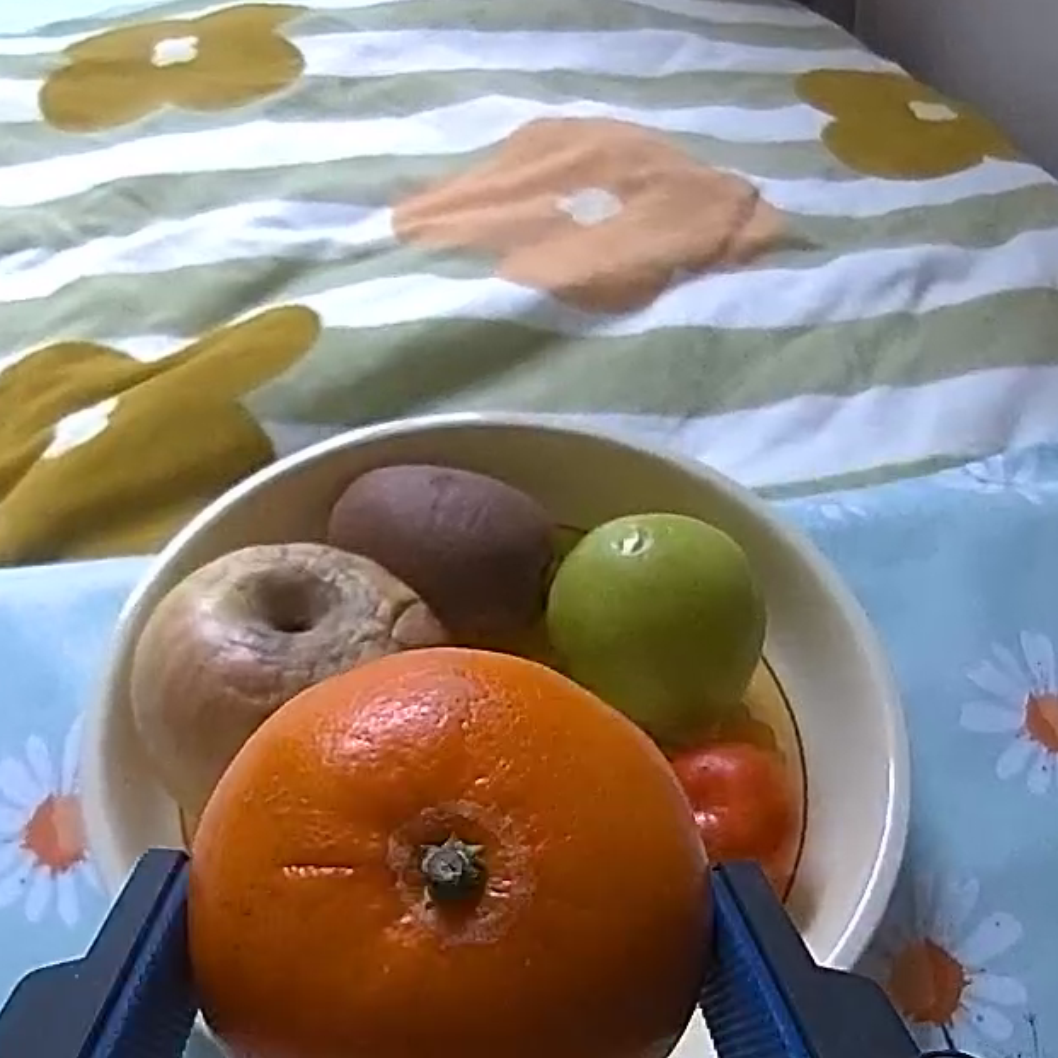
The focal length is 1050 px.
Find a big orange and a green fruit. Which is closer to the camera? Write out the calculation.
Big orange: pixel (447, 874), depth ≈ 9.1 cm
Green fruit: pixel (655, 605), depth ≈ 24.1 cm
Comparison: 9.1 < 24.1
Closer to the camera: big orange
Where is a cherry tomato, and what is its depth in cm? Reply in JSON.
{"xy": [740, 789], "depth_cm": 22.6}
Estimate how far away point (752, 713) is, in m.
0.28
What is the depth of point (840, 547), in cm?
32.1
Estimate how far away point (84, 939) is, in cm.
24.2
